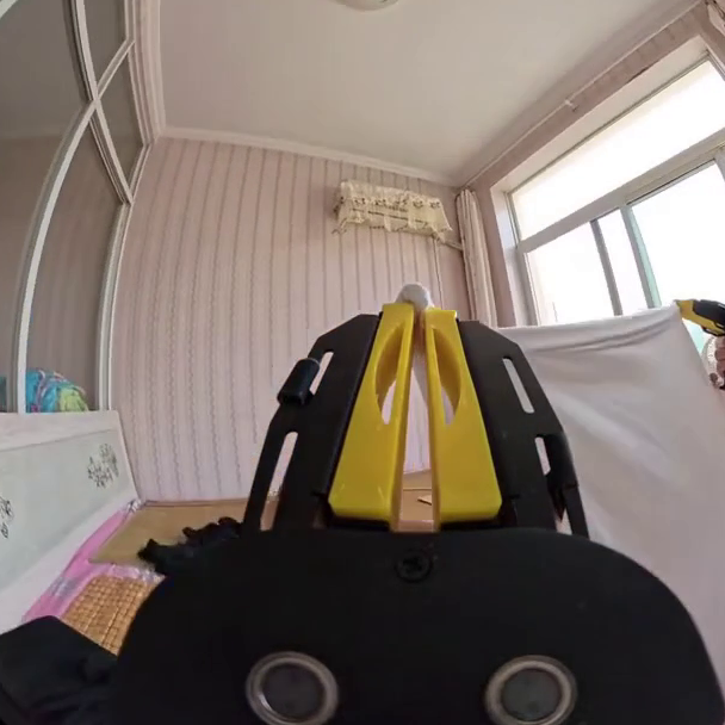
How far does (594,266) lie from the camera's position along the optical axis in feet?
7.294

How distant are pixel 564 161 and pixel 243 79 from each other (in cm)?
297.9

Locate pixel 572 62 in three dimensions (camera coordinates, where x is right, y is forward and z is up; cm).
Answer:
(161.6, 158.7, 239.5)

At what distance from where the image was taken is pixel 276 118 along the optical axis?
7.536 ft

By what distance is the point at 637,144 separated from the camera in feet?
5.809

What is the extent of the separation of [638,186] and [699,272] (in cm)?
89.8

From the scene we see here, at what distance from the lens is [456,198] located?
10.521 ft

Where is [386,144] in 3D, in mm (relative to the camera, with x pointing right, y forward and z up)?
(162, 2704, 2027)

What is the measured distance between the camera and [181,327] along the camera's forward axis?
2.362 metres

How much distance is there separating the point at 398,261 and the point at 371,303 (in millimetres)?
526

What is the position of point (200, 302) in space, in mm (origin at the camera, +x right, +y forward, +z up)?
(-1247, 2415, 412)

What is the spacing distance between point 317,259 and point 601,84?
2956 mm

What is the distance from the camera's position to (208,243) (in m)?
2.433

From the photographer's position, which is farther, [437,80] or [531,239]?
[531,239]

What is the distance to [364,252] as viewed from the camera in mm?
2880

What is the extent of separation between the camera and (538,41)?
1461mm

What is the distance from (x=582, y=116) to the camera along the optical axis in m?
1.902

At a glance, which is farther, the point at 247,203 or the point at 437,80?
the point at 247,203

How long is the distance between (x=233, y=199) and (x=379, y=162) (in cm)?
148.8

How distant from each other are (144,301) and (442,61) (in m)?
2.879
